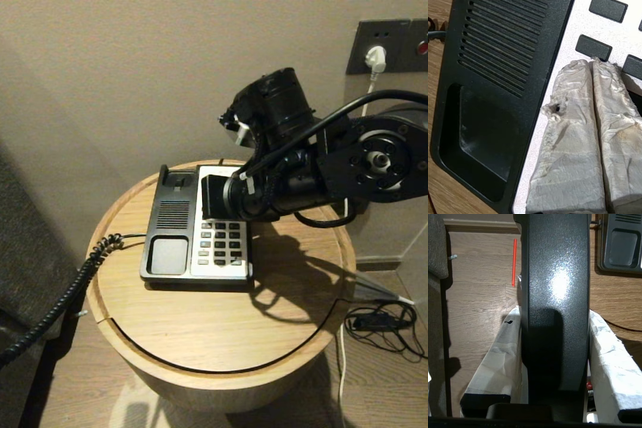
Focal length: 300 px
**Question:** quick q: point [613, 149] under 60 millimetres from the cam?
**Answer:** no

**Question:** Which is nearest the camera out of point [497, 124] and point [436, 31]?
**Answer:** point [497, 124]

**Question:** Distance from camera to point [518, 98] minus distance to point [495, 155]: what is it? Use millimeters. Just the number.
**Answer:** -30

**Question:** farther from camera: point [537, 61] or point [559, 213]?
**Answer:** point [537, 61]

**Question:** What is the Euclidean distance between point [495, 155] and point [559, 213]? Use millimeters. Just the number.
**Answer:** 111

